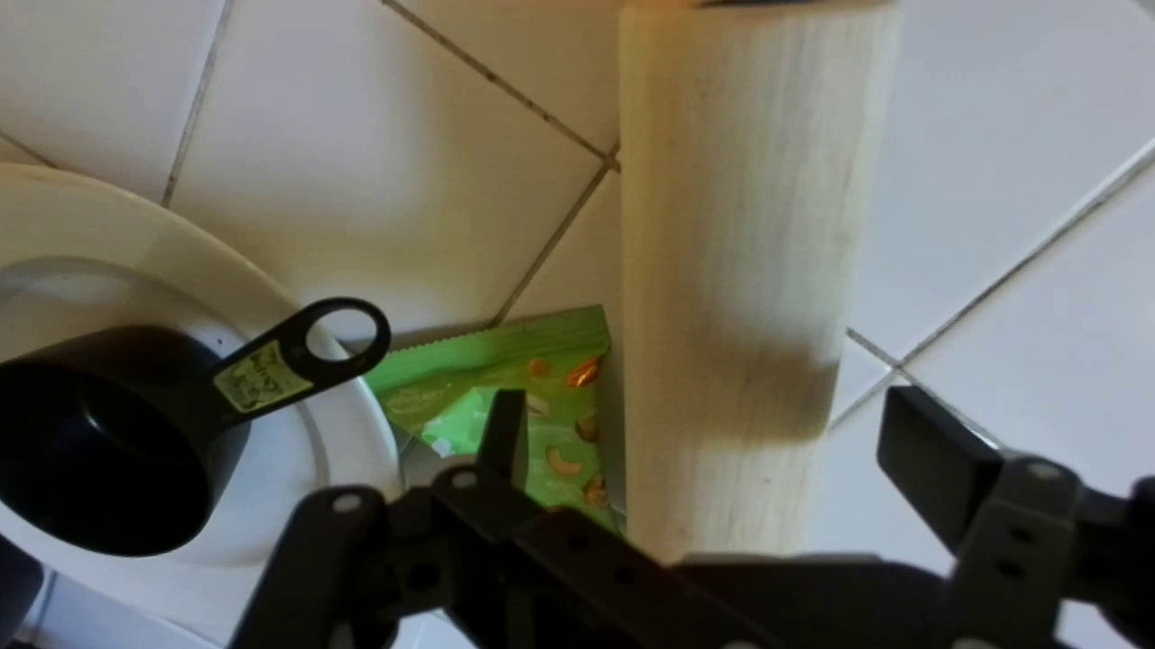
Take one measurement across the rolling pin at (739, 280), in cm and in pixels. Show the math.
True size ≈ 4.8 cm
Edge pixels: (623, 282), (850, 280)
Size in pixels = √((850 - 623)² + (282 - 280)²) = 227 px
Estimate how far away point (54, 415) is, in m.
0.245
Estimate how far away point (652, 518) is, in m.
0.173
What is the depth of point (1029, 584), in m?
0.082
